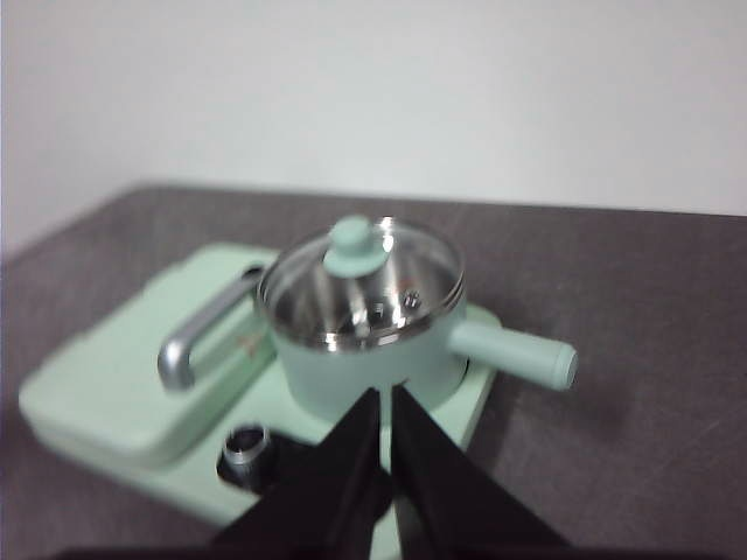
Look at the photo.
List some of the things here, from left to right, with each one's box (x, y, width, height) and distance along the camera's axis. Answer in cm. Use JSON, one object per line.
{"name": "mint green toy stove", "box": [20, 245, 474, 314], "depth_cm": 40.5}
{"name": "mint green saucepan", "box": [218, 216, 359, 205], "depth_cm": 39.3}

